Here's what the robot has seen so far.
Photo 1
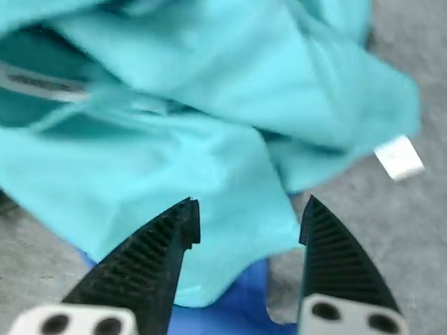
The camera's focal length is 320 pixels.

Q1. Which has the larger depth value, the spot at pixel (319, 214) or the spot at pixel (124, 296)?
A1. The spot at pixel (319, 214)

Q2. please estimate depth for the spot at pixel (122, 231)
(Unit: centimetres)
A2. Approximately 18.7 cm

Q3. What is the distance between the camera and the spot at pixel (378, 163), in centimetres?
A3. Approximately 17.9 cm

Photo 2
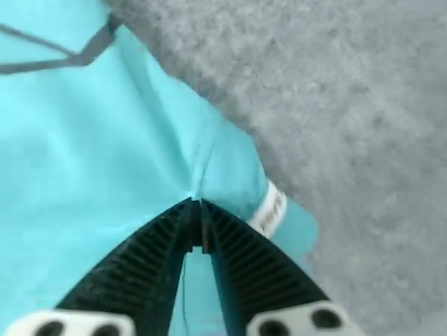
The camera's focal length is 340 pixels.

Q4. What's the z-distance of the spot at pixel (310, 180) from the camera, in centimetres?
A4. Approximately 14.4 cm

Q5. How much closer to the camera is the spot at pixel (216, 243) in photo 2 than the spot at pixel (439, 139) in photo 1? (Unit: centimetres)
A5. 6.5 cm

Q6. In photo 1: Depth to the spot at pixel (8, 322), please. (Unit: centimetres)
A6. Approximately 23.0 cm

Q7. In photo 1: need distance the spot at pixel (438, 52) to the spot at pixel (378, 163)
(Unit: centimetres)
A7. Approximately 6.1 cm

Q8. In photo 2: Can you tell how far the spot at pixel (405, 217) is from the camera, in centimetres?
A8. Approximately 15.4 cm

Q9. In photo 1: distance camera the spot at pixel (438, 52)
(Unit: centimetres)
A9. Approximately 15.9 cm

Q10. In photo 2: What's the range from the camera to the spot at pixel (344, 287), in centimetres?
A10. Approximately 17.0 cm

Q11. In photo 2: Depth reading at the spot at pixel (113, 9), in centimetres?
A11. Approximately 11.2 cm

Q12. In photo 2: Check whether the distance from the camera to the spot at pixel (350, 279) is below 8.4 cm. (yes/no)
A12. No

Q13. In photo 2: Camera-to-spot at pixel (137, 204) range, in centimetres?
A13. Approximately 13.7 cm

